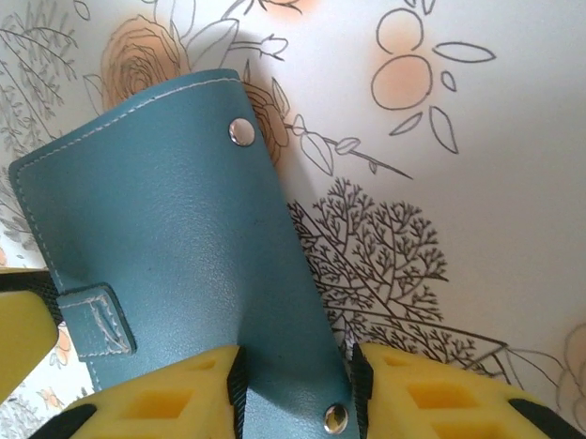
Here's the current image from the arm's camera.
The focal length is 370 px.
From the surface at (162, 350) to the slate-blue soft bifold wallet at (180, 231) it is 3.6 cm.
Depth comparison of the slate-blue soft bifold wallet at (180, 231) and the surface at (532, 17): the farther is the slate-blue soft bifold wallet at (180, 231).
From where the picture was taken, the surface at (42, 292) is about 11.9 cm away.
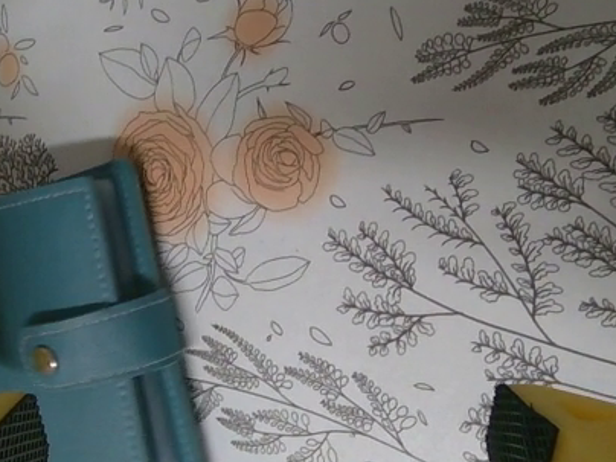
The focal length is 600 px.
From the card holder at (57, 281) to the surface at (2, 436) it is 10.1 cm.
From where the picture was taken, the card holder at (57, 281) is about 17.4 cm away.
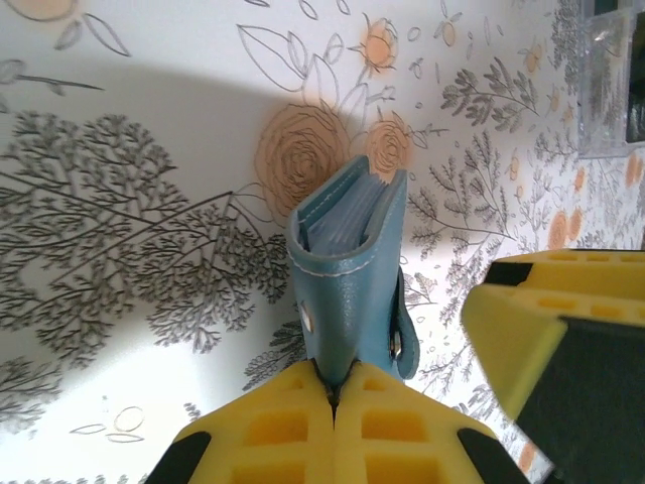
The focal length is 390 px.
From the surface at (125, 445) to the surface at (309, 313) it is 7.2 cm.
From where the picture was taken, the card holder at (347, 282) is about 7.0 cm away.
